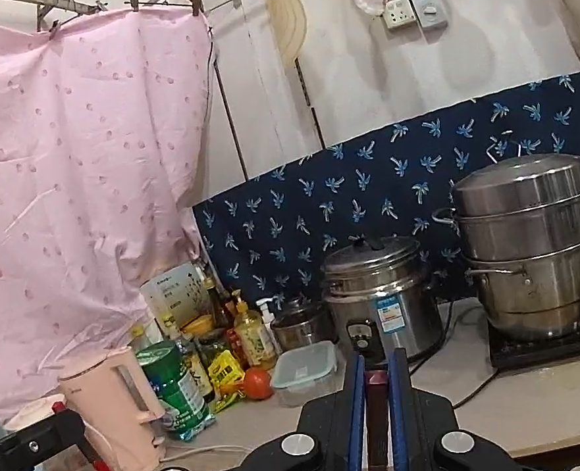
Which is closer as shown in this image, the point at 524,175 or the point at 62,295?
the point at 524,175

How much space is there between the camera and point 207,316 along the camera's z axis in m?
1.228

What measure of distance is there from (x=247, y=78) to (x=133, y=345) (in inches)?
34.93

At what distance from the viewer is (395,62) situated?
3.576 feet

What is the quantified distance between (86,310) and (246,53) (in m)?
0.922

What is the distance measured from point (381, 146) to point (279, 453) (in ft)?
3.388

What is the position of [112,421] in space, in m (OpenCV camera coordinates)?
(-0.360, 0.342, 0.676)

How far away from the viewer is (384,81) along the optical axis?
1.115 metres

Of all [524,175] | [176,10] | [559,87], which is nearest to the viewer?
[524,175]

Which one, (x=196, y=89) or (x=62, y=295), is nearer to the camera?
(x=62, y=295)

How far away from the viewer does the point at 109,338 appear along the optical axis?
0.951 m

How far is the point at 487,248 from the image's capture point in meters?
0.667

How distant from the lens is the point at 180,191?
4.116ft

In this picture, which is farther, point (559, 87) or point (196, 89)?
point (196, 89)

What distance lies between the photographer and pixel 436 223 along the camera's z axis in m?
1.024

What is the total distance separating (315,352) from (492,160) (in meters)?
0.650

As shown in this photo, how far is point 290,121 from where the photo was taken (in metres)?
1.255

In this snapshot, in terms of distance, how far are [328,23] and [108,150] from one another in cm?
74.8

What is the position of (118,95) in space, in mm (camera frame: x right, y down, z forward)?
(-513, -403, 1062)

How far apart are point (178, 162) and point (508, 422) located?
1.131 m

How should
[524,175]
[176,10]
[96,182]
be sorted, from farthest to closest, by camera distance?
1. [176,10]
2. [96,182]
3. [524,175]

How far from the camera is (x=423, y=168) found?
3.292 ft

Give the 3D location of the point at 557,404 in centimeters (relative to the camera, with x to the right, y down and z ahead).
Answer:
(41.6, 27.0, 50.5)
